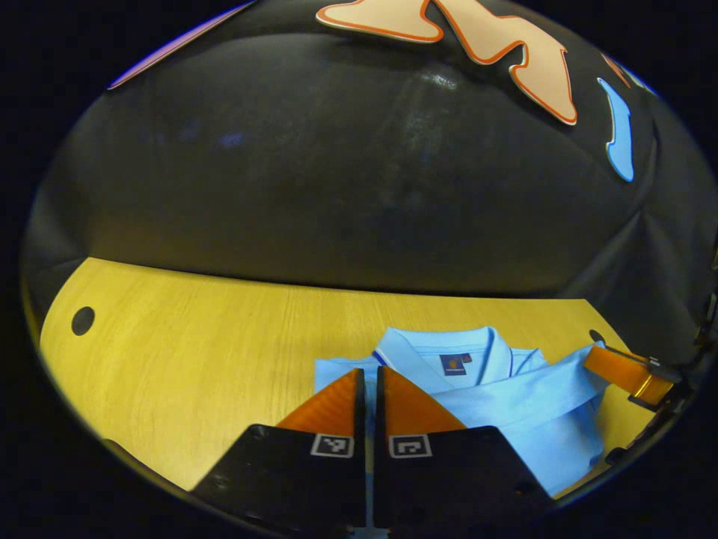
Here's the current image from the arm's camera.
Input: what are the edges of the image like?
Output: dark and rounded, like a fisheye lens
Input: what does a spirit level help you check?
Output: it helps you check whether a surface is level or upright.
Input: If I'm looking through this camera, how far away is the collar located at (450, 346)? Answer in a sentence.
Output: From the viewpoint of this photo, the collar located at (450, 346) is 230 millimetres away.
Input: the depth at the light blue polo shirt located at (534, 419)? Answer in a sentence.
Output: The distance between the lens and the light blue polo shirt located at (534, 419) is 128 millimetres.
Input: Tell me the distance between the camera and the wooden table located at (197, 344). Answer in a sentence.
Output: In this image, the depth of the wooden table located at (197, 344) is roughly 172 millimetres.
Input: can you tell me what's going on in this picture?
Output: a wide-angle view shows a gripper with orange fingers over a light blue collared shirt on a wooden table, with another orange-tipped gripper at the right and a black padded backdrop behind.
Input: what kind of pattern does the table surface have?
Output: it has a fine wood-grain pattern.
